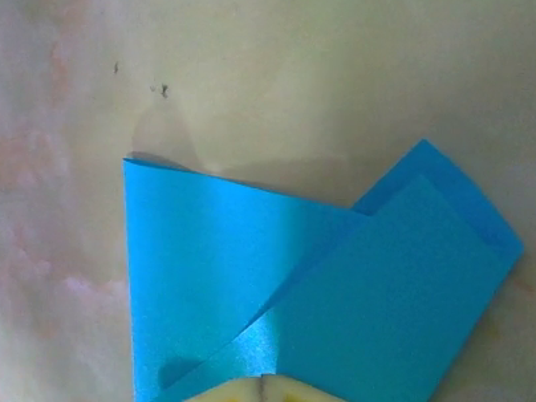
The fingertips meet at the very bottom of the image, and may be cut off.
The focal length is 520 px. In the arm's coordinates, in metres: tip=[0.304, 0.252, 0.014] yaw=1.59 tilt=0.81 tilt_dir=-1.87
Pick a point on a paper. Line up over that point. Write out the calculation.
Paper: pixel (358, 303)
Spot straight below the gripper: (273, 393)
Offset right in the picture ≈ 0.018 m
Offset up in the picture ≈ 0.023 m
Picture right, in the arm's axes = (cos(yaw), sin(yaw)) = (cos(1.59), sin(1.59)) = (-0.019, 1.000)
Picture up, in the arm's axes = (-sin(yaw), cos(yaw)) = (-1.000, -0.019)
Move = offset right × picture right + offset up × picture up = 0.018 × (-0.019, 1.000) + 0.023 × (-1.000, -0.019) = (-0.023, 0.018) m
New position = tip + move = (0.304, 0.252) + (-0.023, 0.018) = (0.281, 0.270) m
Length of the move = √((-0.023)² + 0.018²) = 0.029 m
Lined up before the move (within 0.02 m)? 0.029 ≥ 0.02, so no
